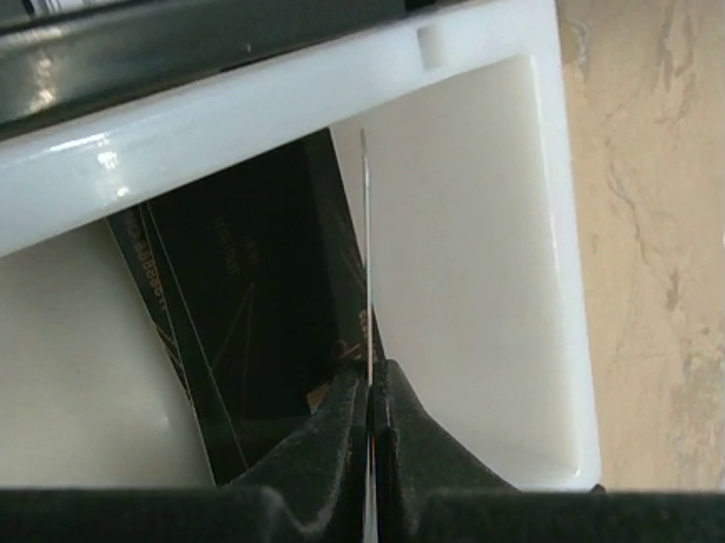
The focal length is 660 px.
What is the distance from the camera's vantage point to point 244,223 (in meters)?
0.16

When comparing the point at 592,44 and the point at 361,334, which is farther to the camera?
the point at 592,44

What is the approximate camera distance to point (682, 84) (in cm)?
32.6

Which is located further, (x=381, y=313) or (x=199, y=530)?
(x=381, y=313)

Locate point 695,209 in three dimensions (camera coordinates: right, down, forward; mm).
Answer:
(184, -34, 358)

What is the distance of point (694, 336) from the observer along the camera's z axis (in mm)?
383

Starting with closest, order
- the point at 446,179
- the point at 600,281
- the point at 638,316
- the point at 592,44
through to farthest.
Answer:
the point at 446,179, the point at 592,44, the point at 600,281, the point at 638,316

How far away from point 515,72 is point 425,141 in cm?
3.0

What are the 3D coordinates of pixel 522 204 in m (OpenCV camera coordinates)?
(0.033, -0.014, 0.136)

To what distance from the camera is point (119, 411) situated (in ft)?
0.52

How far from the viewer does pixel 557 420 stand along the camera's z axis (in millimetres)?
155

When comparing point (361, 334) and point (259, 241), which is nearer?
point (259, 241)

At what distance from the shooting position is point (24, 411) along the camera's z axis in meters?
0.14

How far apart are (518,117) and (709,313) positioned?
32.5 cm

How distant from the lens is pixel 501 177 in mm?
137

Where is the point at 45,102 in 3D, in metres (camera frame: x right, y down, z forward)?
(-0.034, -0.018, 0.072)

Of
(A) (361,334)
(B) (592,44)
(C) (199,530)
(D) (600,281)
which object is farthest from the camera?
(D) (600,281)

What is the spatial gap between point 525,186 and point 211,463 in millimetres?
102

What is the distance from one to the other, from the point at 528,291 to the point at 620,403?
22.2 centimetres

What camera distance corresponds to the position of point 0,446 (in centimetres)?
14.2

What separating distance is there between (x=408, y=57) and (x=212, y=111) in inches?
1.38

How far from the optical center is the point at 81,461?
0.502 ft
